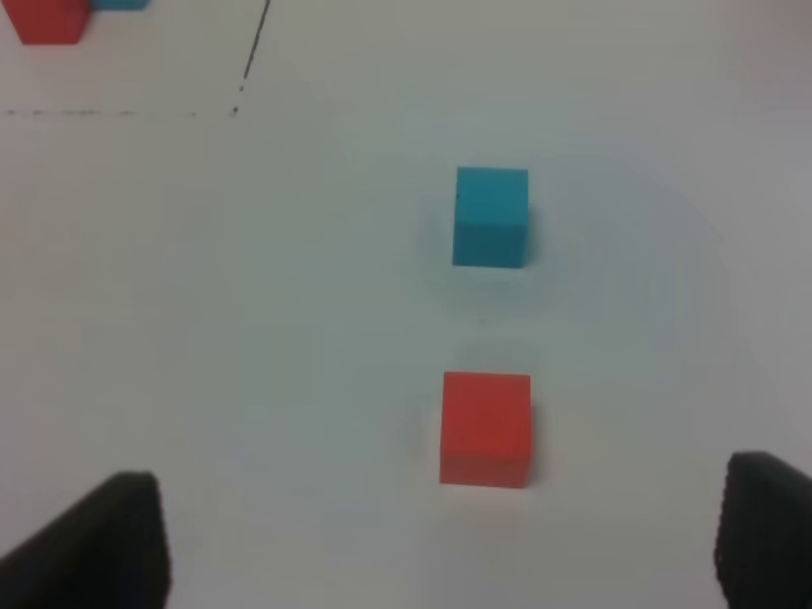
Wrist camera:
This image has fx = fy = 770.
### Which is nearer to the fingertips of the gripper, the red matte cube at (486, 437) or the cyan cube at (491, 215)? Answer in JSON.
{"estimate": "red matte cube"}

